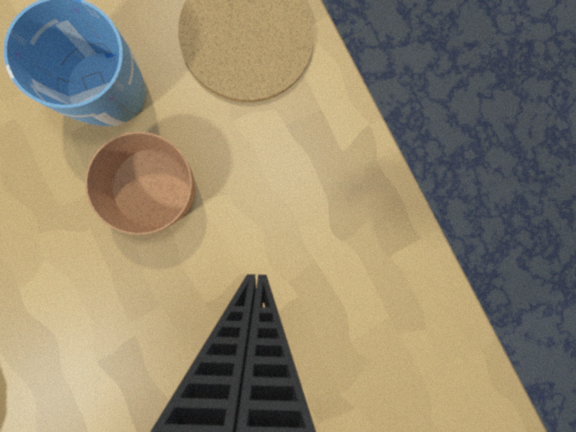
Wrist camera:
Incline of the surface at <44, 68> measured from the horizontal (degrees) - 84°
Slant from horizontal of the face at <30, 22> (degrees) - 89°
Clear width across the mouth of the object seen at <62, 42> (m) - 0.052 meters
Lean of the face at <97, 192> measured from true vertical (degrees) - 6°
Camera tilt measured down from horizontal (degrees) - 85°
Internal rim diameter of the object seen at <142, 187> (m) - 0.054 meters
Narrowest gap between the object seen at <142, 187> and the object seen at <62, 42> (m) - 0.013 meters
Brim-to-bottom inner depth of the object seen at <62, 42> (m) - 0.043 meters
